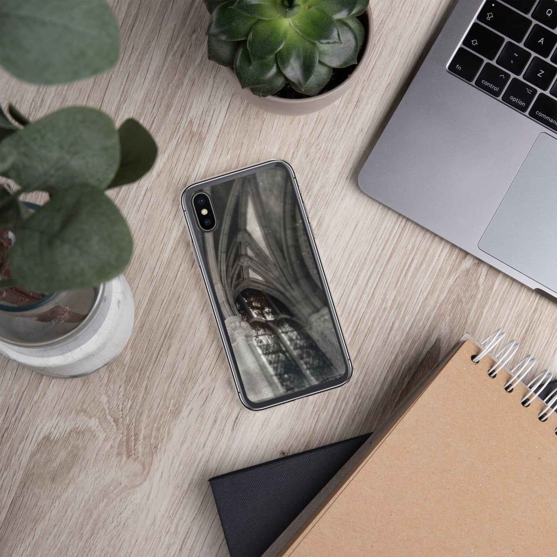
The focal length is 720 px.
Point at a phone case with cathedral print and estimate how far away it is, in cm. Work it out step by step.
Pixel: (266, 286)
Edges: (233, 172), (298, 397)
Apparent span = √((298 - 233)² + (397 - 172)²) = 234 px
Actual span ≈ 14.9 cm
Depth = focal length × actual span / apparent span = 720 × 14.9 / 234 = 45.8 cm
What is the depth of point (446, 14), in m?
0.45
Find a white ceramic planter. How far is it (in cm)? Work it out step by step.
Pixel: (311, 101)
Edges: (254, 105), (367, 64)
Apparent span = √((367 - 254)² + (105 - 64)²) = 120 px
Actual span ≈ 6.6 cm
Depth = focal length × actual span / apparent span = 720 × 6.6 / 120 = 39.6 cm
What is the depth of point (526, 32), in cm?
43.5
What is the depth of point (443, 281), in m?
0.46
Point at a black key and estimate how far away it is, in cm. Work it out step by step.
Pixel: (483, 41)
Edges: (468, 33), (498, 49)
Apparent span = √((498 - 468)² + (49 - 33)²) = 34 px
Actual span ≈ 2.0 cm
Depth = focal length × actual span / apparent span = 720 × 2.0 / 34 = 42.4 cm
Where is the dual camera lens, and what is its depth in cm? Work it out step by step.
Pixel: (204, 211)
Edges: (199, 192), (209, 230)
Apparent span = √((209 - 199)² + (230 - 192)²) = 39 px
Actual span ≈ 2.5 cm
Depth = focal length × actual span / apparent span = 720 × 2.5 / 39 = 46.2 cm
